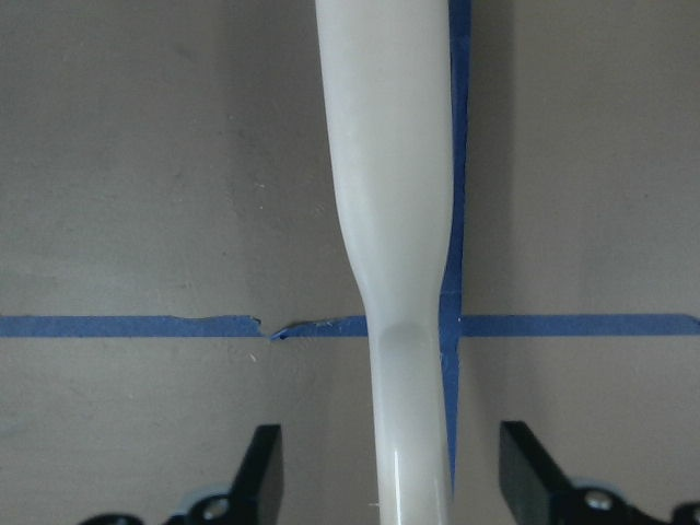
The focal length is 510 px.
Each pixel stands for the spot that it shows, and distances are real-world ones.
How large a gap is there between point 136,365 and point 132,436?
0.119 feet

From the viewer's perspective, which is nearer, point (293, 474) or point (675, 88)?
point (675, 88)

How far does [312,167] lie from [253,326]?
2.93 inches

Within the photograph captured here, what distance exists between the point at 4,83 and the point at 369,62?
6.21 inches

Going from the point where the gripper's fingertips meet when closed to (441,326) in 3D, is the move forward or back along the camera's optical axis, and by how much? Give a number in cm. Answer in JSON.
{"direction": "forward", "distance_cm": 6.1}

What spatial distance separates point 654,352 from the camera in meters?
0.222

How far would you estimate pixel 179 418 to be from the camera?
0.768 ft

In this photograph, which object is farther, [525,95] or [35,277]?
[35,277]

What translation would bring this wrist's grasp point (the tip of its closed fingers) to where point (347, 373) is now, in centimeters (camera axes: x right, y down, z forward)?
(-1.5, -0.9, 6.7)

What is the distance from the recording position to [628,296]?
0.217 meters

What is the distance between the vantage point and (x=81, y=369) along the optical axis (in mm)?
230

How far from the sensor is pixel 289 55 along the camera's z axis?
0.199 m

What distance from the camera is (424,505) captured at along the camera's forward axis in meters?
0.154

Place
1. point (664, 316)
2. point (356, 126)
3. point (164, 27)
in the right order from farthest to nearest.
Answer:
point (664, 316), point (164, 27), point (356, 126)

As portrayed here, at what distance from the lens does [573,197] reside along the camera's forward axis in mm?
208

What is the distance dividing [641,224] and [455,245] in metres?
0.078

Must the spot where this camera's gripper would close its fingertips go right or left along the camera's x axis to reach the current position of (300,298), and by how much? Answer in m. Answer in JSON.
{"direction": "left", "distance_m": 0.035}

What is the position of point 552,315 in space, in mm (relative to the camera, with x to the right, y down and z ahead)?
(85, 24, 219)

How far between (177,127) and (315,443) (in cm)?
15.2

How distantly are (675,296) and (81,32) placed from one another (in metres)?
0.269

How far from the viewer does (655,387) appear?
0.740ft

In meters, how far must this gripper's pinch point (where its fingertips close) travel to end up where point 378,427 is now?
0.008

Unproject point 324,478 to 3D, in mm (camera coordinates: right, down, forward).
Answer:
(-15, 104, 239)

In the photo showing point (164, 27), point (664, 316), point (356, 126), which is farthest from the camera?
point (664, 316)

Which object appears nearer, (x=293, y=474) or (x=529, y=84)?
(x=529, y=84)

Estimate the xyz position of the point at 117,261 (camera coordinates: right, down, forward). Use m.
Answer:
(-0.104, 0.001, 0.219)

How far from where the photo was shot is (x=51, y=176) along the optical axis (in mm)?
212
